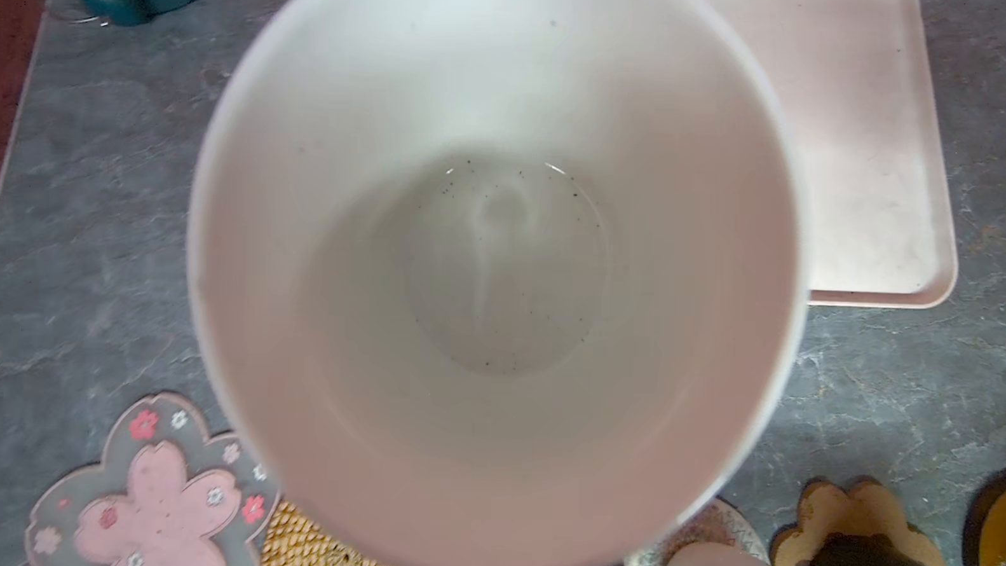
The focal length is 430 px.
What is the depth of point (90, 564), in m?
0.274
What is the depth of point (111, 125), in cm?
32.9
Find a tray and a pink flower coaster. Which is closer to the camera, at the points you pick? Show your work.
Tray: at (822, 7), depth ≈ 36.8 cm
Pink flower coaster: at (140, 534), depth ≈ 27.8 cm
Compare the depths: 27.8 < 36.8
Closer to the camera: pink flower coaster
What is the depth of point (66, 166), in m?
0.322
